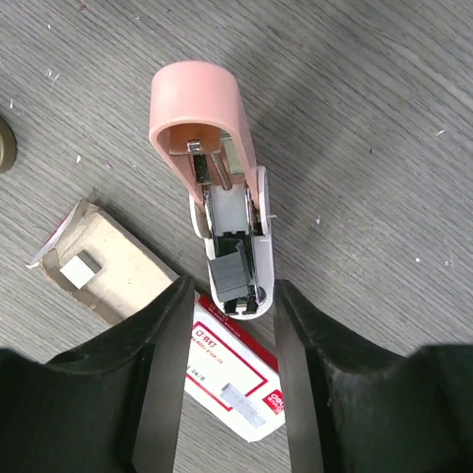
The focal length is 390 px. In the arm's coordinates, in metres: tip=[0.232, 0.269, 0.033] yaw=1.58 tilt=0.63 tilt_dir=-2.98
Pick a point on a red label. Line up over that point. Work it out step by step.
Red label: at (273, 399)
Where the gripper would land: (233, 283)
Gap right in the image ≈ 0.017 m
Gap up in the image ≈ -0.059 m
Image right, in the arm's axes = (cos(yaw), sin(yaw)) = (cos(1.58), sin(1.58)) = (-0.009, 1.000)
Image up, in the arm's axes = (-sin(yaw), cos(yaw)) = (-1.000, -0.009)
Move = gap right · image right + gap up · image up = 0.017 · (-0.009, 1.000) + (-0.059) · (-1.000, -0.009) = (0.059, 0.018) m
Goal = tip + move = (0.232, 0.269) + (0.059, 0.018) = (0.291, 0.287) m
Length of the move = √(0.059² + 0.018²) = 0.062 m
Lined up before moving (within 0.02 m)? 0.062 ≥ 0.02, so no
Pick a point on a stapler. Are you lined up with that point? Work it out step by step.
Stapler: at (202, 163)
Where the gripper would land: (233, 283)
Gap right in the image ≈ -0.007 m
Gap up in the image ≈ 0.048 m
Image right, in the arm's axes = (cos(yaw), sin(yaw)) = (cos(1.58), sin(1.58)) = (-0.009, 1.000)
Image up, in the arm's axes = (-sin(yaw), cos(yaw)) = (-1.000, -0.009)
Move = gap right · image right + gap up · image up = -0.007 · (-0.009, 1.000) + 0.048 · (-1.000, -0.009) = (-0.048, -0.007) m
Goal = tip + move = (0.232, 0.269) + (-0.048, -0.007) = (0.184, 0.262) m
Length of the move = √((-0.048)² + (-0.007)²) = 0.049 m
Lined up (within 0.02 m)? 0.049 ≥ 0.02, so no
